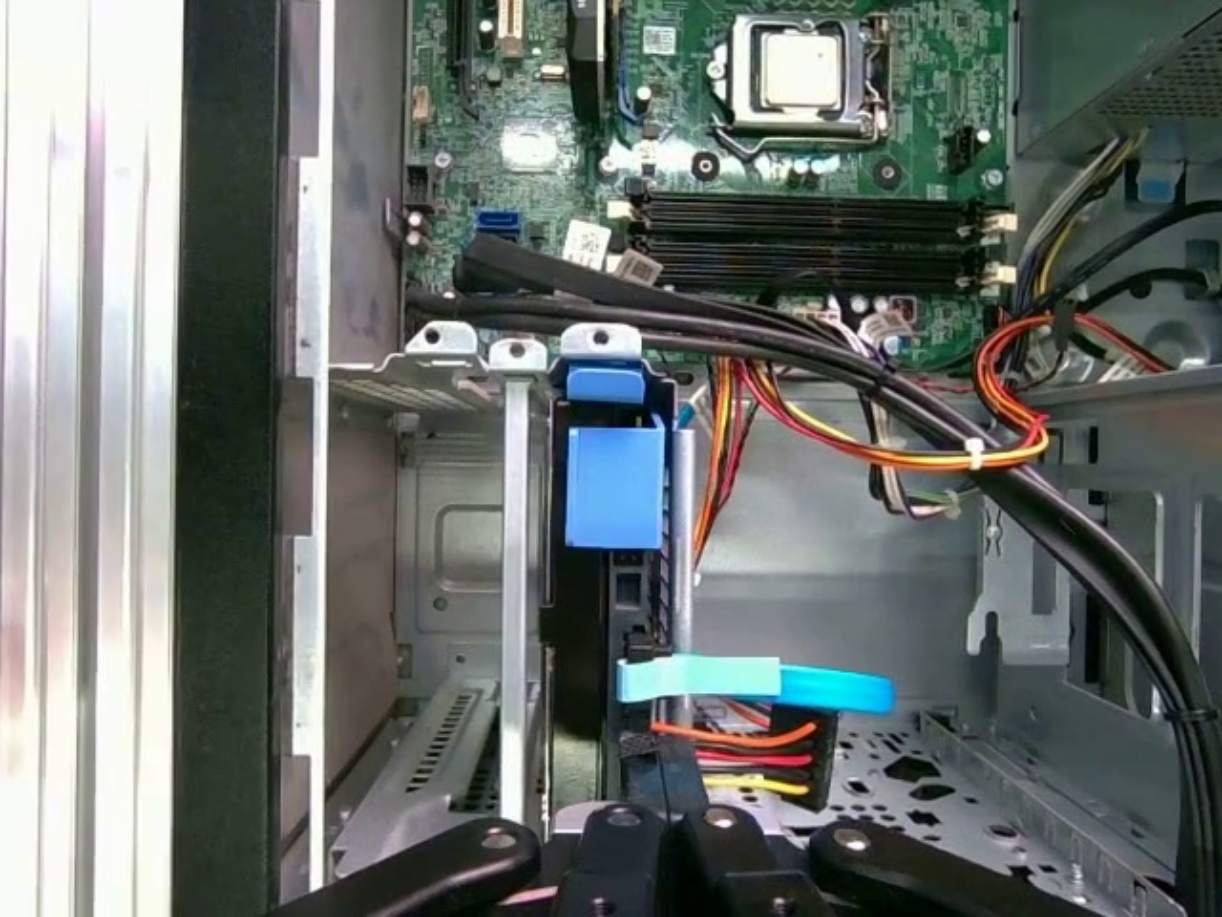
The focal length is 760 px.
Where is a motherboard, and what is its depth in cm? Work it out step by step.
Position in the image: (799, 148)
Opposite edges: (405, 185), (1005, 185)
Size in the image = 1005 - 405 = 600 px
True size ≈ 24.2 cm
Depth = focal length × true size / size in the image = 760 × 24.2 / 600 = 30.7 cm
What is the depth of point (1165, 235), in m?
0.319
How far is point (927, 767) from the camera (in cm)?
27.7
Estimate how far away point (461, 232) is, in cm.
30.0
